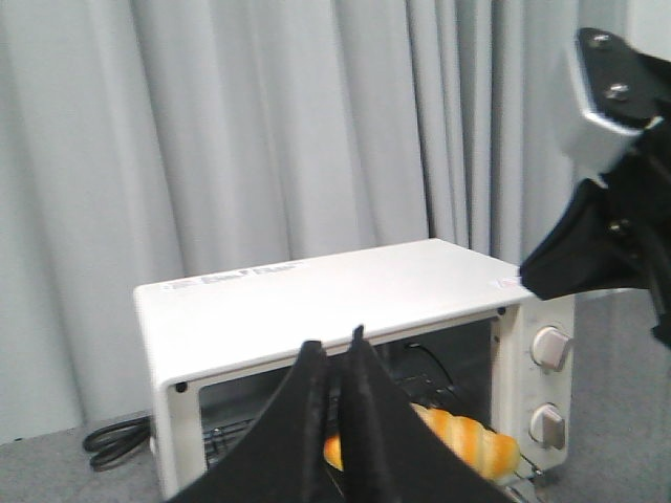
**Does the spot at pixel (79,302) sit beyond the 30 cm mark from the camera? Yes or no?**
Yes

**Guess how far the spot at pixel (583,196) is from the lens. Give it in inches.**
It's about 10.8 in away.

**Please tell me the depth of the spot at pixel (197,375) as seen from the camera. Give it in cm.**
I'd say 32.8 cm.

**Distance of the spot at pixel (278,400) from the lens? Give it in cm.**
Estimated at 8.4 cm.

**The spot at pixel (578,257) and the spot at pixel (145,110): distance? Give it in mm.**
Looks like 498 mm.

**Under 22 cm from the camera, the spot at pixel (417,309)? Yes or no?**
No

